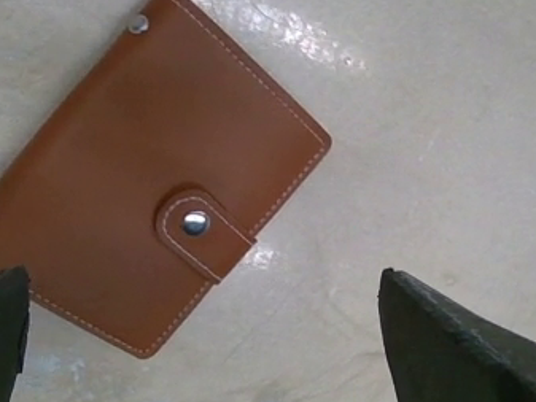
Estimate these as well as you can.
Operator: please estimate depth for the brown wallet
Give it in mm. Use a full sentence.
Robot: The camera is separated from the brown wallet by 198 millimetres.
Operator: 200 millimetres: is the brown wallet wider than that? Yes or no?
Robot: no
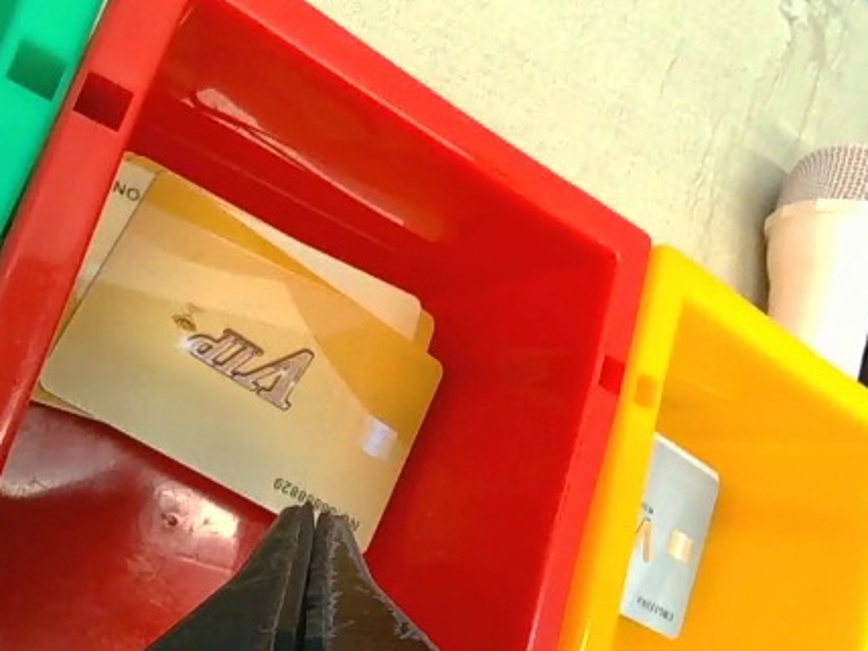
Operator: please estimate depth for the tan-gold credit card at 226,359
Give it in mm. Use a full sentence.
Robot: The camera is separated from the tan-gold credit card at 226,359 by 176 millimetres.
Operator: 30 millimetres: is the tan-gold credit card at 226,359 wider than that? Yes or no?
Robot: yes
